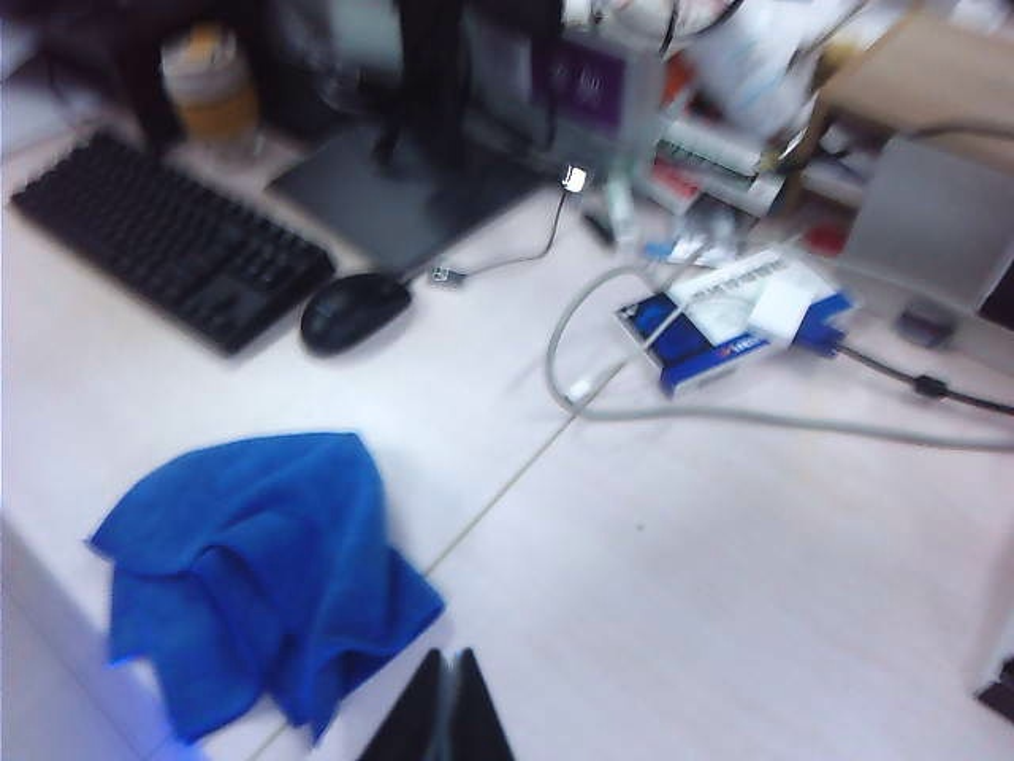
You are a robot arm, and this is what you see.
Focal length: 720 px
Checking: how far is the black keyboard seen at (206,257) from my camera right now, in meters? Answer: 0.684 metres
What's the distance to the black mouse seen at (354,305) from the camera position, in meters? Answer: 0.644 metres
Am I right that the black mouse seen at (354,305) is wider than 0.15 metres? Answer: no
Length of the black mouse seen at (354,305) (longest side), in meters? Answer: 0.099 metres
